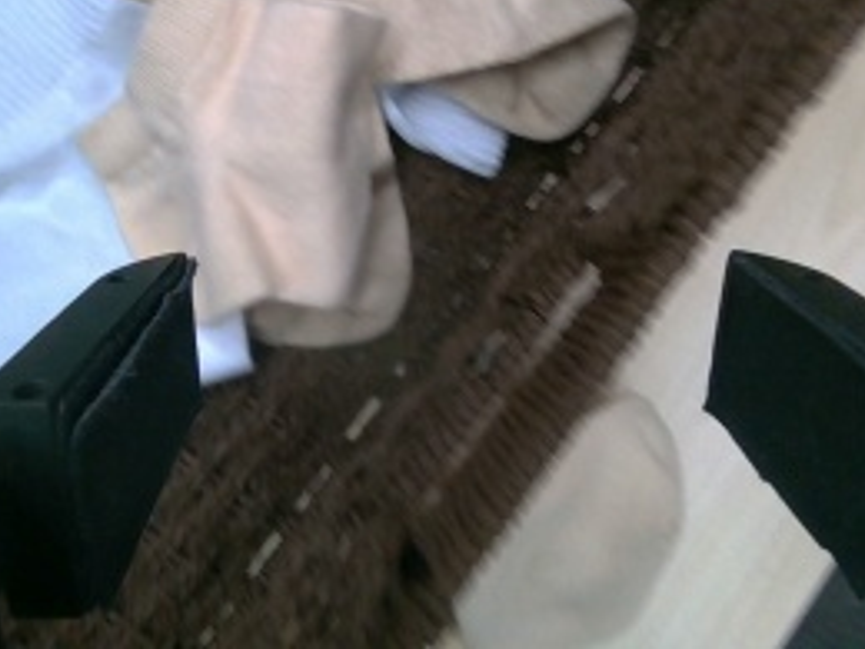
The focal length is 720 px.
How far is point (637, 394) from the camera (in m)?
0.253
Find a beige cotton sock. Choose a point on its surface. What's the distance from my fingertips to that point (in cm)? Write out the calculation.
Where the fingertips would meet: pixel (447, 297), depth ≈ 11.4 cm
Beige cotton sock: pixel (241, 148), depth ≈ 18.7 cm
Ahead = object depth - fingertip depth = 18.7 - 11.4 = 7.3 cm
Right of the fingertips ≈ -4.7 cm
Down from the fingertips ≈ -3.4 cm
Straight-line distance = √(ahead² + right² + down²) = √(7.3² + (-4.7)² + (-3.4)²) = 9.3 cm
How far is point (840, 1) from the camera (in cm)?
15.1
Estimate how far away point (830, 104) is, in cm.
27.0
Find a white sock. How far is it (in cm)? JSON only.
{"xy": [34, 28], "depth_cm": 21.1}
